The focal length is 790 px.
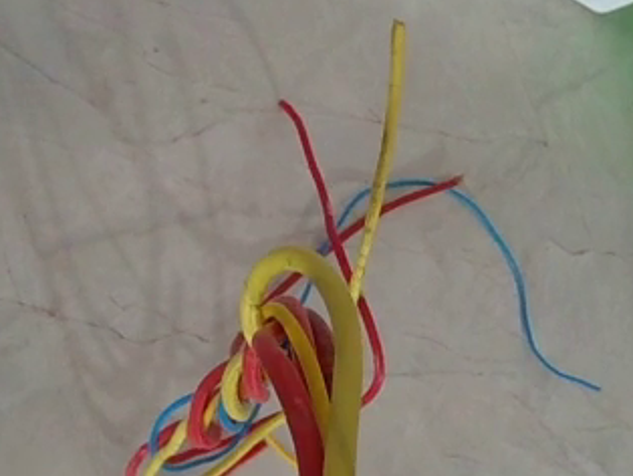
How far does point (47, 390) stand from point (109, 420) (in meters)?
0.021

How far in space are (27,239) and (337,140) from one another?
0.122m

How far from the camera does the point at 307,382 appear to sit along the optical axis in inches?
3.32

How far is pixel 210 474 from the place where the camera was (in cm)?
25.5

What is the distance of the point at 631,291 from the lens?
1.281ft

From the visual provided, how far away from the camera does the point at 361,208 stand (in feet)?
1.005

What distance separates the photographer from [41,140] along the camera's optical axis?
243mm

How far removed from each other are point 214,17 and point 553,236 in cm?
18.3

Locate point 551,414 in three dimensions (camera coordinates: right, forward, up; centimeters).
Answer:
(10.4, 34.9, -7.9)

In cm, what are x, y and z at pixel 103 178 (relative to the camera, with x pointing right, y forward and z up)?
(-6.7, 25.2, 1.9)

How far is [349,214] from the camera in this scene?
0.992ft

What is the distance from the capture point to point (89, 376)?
0.793 feet

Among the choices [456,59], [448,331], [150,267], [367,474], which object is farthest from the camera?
[456,59]

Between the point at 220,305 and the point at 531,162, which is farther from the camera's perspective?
the point at 531,162

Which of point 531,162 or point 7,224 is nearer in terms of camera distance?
point 7,224

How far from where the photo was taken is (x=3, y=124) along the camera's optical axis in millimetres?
238

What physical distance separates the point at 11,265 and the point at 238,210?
0.079 meters

